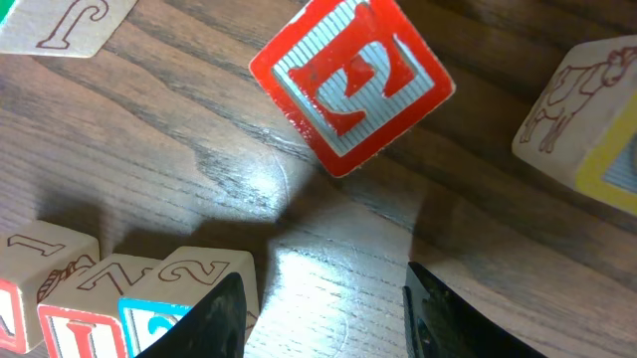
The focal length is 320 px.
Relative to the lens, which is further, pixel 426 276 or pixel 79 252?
pixel 79 252

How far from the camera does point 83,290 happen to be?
0.10m

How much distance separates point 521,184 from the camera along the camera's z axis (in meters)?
0.09

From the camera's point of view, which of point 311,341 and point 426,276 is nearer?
point 426,276

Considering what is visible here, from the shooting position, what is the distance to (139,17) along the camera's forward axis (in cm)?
9.6

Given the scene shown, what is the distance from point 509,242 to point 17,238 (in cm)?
16.5

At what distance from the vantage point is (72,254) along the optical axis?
0.374 ft

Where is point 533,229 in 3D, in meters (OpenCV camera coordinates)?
(0.063, 0.015, 0.093)

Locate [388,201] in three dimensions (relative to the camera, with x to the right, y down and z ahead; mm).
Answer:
(22, 7, 98)

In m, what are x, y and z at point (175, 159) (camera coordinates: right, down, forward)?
(-0.047, -0.006, 0.108)

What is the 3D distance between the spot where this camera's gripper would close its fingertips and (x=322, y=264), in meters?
0.02

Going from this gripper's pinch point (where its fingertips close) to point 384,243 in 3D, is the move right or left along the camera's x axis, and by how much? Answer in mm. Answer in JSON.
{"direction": "right", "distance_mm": 22}

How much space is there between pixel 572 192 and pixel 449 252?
0.121 feet

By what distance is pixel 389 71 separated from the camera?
59 mm

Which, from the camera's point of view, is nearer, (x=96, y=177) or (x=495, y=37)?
(x=495, y=37)

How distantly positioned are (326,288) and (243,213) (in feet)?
0.13

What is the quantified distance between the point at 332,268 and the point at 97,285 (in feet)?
0.26

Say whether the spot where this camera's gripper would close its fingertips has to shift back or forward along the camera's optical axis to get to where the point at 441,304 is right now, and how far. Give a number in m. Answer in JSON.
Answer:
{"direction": "back", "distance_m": 0.026}

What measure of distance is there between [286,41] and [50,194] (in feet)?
0.39

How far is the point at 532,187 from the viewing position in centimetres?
8.9

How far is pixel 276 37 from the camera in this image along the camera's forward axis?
61mm

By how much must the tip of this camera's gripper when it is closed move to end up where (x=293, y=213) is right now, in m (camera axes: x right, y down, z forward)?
(-0.007, -0.023, 0.011)

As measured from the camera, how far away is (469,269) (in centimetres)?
10.0

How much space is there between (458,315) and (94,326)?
10.1cm

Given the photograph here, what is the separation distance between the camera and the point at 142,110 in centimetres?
10.5
